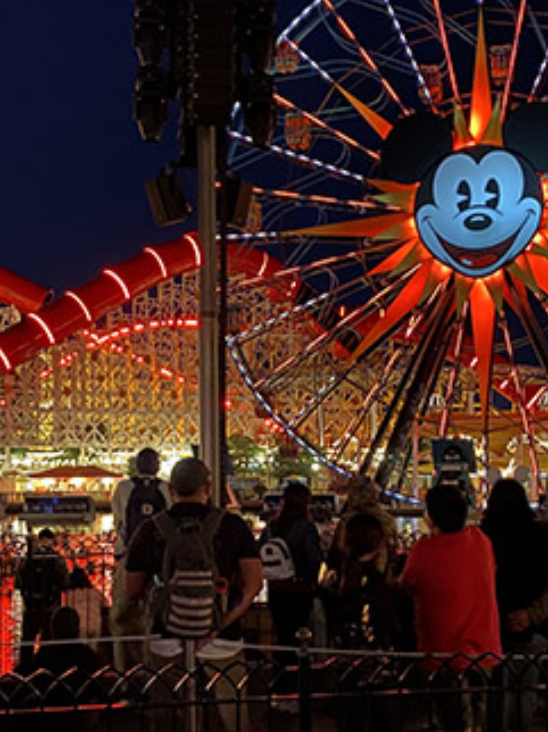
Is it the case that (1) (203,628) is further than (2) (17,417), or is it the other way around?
(2) (17,417)

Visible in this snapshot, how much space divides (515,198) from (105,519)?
59.4 ft

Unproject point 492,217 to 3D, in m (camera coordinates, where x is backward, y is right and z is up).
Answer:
(-15.58, 2.99, 2.03)

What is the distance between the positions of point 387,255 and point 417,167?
1583 mm

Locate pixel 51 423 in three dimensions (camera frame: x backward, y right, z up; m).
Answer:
(-30.16, -5.95, -1.56)

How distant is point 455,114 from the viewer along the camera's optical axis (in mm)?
16232

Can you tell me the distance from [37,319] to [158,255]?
3.89 meters

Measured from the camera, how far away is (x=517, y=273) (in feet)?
54.1

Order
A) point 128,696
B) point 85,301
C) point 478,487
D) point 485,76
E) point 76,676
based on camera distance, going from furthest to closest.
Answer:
point 85,301 → point 478,487 → point 485,76 → point 76,676 → point 128,696

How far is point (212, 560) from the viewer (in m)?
5.35

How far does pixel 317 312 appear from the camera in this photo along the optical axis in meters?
20.1

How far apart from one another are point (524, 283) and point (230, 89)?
10543 millimetres

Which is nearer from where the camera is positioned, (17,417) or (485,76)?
(485,76)

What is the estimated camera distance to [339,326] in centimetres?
1722

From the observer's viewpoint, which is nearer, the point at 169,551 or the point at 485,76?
the point at 169,551

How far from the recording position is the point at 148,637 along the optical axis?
4855 millimetres

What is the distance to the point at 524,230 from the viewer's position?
15.6 m

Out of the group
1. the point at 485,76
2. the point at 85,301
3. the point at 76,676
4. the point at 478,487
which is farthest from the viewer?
the point at 85,301

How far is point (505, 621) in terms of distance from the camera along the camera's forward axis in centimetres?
567

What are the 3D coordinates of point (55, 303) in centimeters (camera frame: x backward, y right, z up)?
(-2791, -535, 151)

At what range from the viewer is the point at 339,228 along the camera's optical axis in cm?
1637

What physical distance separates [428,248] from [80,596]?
24.5ft

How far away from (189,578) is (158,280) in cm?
2445
